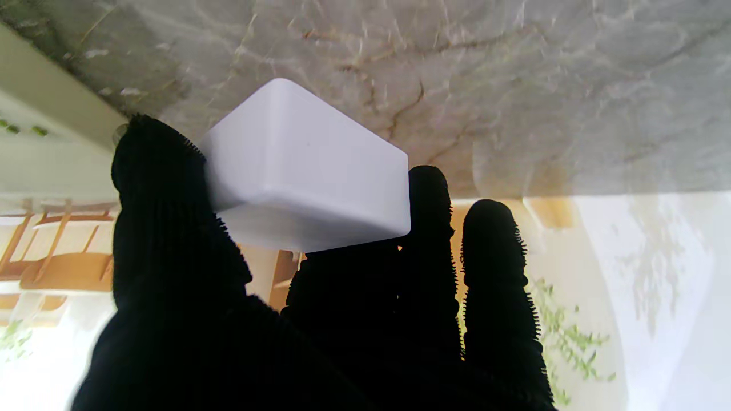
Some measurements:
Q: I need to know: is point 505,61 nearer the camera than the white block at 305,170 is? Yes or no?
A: no
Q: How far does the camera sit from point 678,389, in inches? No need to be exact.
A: about 12 in
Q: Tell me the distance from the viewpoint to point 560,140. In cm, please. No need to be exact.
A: about 25 cm
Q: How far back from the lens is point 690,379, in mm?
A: about 306 mm
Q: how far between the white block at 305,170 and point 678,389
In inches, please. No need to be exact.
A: about 17 in
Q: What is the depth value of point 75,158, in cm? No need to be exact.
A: about 23 cm
